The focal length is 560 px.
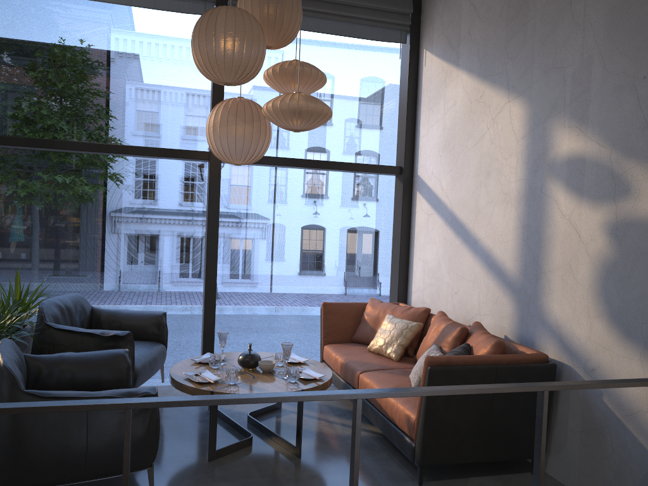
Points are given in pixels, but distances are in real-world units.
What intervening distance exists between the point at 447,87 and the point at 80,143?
10.2ft

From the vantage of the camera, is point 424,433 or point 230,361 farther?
point 230,361

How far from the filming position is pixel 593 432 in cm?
303

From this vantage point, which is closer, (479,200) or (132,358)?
(132,358)

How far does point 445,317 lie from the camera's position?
13.7 feet

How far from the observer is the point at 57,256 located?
15.6 feet

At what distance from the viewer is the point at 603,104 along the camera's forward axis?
3051 millimetres

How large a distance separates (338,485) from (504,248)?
192 cm

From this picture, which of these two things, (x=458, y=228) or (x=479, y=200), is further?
(x=458, y=228)

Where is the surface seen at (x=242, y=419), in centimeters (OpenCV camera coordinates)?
(-59, 128, 409)

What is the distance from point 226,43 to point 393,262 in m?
2.86

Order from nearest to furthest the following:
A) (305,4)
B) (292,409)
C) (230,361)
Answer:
(230,361) < (292,409) < (305,4)

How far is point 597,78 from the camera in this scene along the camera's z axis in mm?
3102

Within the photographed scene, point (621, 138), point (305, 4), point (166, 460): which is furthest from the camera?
point (305, 4)

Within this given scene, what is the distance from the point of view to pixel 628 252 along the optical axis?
9.36ft

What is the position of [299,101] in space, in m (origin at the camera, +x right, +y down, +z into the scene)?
(-0.16, -0.89, 3.52)

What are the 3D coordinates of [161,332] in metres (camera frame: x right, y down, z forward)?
(-1.32, 0.73, 4.58)

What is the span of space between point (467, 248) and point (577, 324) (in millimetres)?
1290

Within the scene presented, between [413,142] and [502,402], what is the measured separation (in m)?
2.88

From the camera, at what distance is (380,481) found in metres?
3.17

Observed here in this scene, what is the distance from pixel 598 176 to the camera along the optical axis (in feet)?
10.0

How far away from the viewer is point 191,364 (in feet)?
12.9

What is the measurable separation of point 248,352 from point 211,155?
6.13ft
